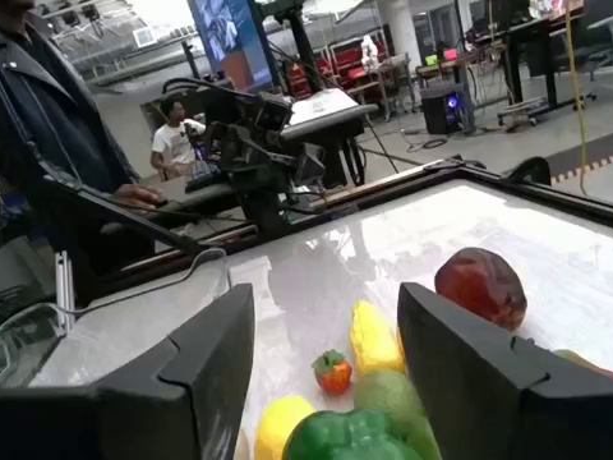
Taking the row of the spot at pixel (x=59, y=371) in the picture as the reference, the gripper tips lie above it.
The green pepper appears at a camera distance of 206 mm.
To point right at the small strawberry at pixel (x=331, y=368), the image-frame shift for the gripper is down.
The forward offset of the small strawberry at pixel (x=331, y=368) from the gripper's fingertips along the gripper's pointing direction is 194 mm.
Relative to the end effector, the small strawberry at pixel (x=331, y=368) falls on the right.
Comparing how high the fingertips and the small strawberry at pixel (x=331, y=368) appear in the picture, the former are higher.
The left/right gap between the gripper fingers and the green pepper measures 23 mm to the right.
